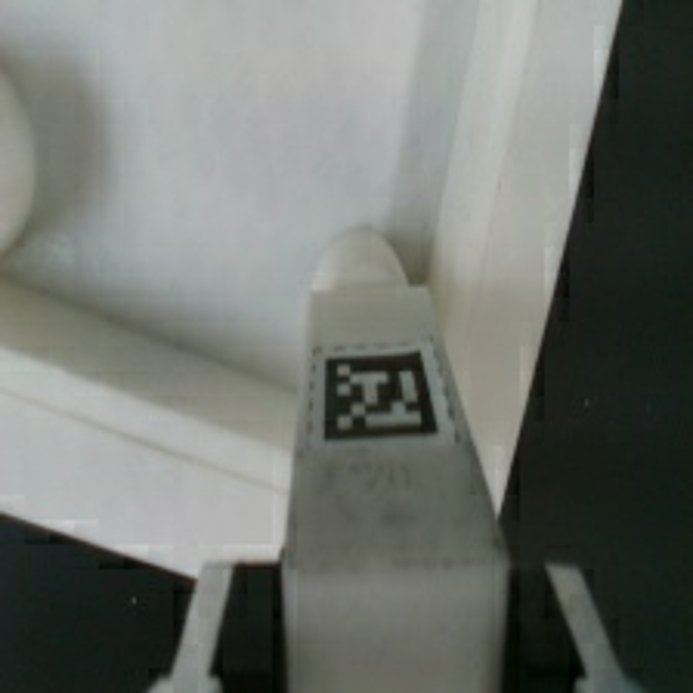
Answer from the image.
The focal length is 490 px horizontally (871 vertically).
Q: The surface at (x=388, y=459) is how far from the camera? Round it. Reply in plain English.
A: About 3 in from the camera.
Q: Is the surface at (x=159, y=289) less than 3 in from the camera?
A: No.
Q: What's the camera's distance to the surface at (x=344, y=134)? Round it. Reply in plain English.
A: Somewhere near 6 in.
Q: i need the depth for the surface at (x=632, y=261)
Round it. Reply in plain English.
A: Around 7 in.
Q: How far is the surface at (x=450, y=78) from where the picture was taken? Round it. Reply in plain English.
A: Approximately 6 in.
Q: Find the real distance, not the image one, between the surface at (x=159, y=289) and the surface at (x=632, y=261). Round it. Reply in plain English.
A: Looks like 6 in.
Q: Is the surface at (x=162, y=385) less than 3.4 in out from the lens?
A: No.
